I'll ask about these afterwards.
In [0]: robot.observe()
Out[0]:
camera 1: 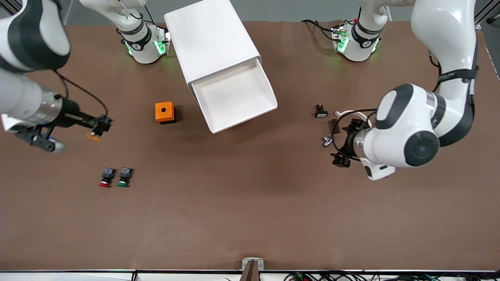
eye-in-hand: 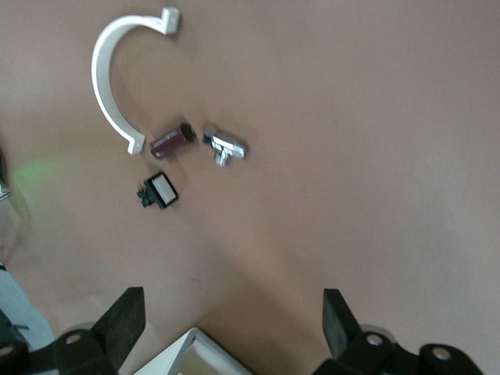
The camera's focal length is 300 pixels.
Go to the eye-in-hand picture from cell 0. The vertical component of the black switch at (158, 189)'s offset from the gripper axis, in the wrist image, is 3.9 cm up.
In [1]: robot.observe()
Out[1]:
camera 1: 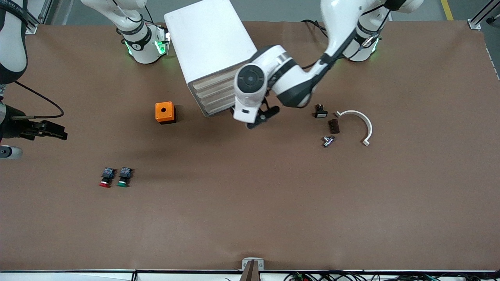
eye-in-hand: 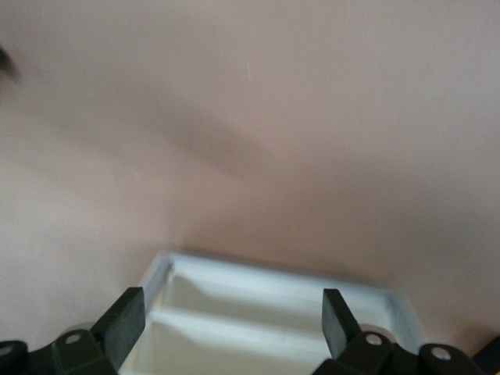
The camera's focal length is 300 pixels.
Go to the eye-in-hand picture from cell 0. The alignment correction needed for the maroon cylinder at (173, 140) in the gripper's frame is 9.6 cm to the left and 10.7 cm up.
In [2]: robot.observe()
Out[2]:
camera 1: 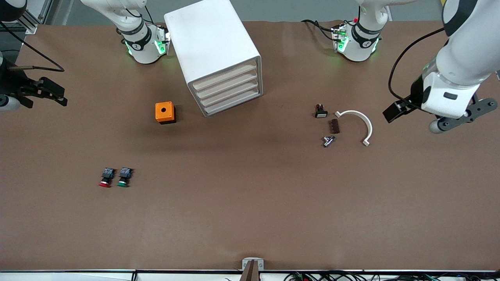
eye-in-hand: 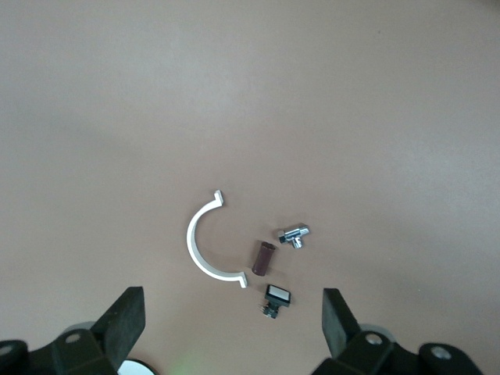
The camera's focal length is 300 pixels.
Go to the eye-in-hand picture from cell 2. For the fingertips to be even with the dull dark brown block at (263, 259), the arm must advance 41.1 cm.
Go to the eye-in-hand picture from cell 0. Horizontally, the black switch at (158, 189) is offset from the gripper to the left.
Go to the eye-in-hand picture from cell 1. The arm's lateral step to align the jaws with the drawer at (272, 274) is 3.5 cm to the right.
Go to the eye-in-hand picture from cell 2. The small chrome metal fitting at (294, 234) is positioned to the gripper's right.
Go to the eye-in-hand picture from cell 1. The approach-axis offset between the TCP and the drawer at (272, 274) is 19.4 cm.
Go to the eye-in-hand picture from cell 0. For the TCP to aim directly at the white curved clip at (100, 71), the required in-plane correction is 19.6 cm to the left and 20.2 cm up.
